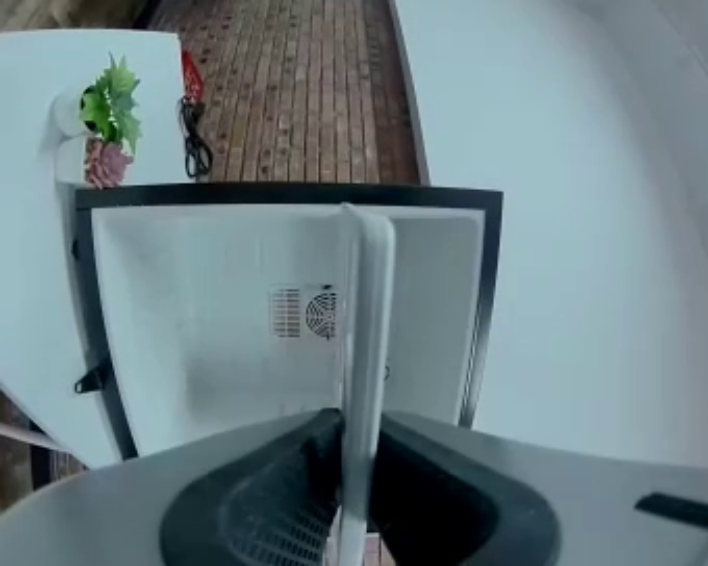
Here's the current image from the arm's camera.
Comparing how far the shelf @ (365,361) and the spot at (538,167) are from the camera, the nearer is the shelf @ (365,361).
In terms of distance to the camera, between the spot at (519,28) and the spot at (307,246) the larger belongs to the spot at (519,28).
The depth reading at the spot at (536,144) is 1.146 m.
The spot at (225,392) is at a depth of 0.547 m.
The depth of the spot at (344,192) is 0.291 m.
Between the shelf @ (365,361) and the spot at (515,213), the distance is 1.162 m.
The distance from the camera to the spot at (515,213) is 1.055 m.
